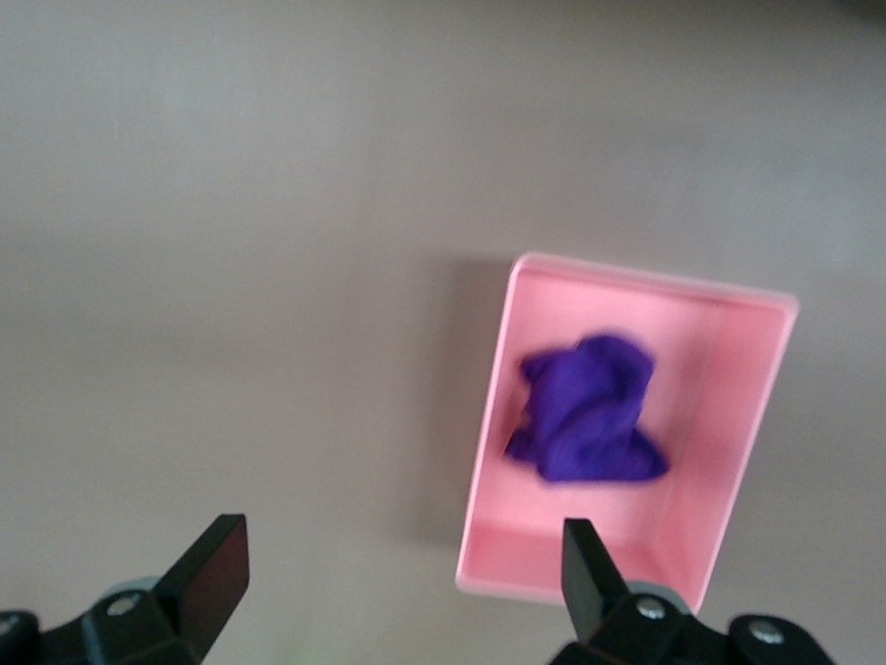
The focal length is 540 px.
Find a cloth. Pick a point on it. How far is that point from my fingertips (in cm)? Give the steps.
Where the fingertips would meet: at (411, 529), depth ≈ 16.4 cm
Cloth: at (587, 409), depth ≈ 52.5 cm
Forward = object depth − fingertip depth = 52.5 − 16.4 = 36.1 cm
Right of the fingertips ≈ 14.9 cm
Down from the fingertips ≈ 1.3 cm
Distance = √(forward² + right² + down²) = √(36.1² + 14.9² + 1.3²) = 39.1 cm
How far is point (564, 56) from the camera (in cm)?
49.2
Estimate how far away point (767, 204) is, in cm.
52.0
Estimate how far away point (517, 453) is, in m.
0.579
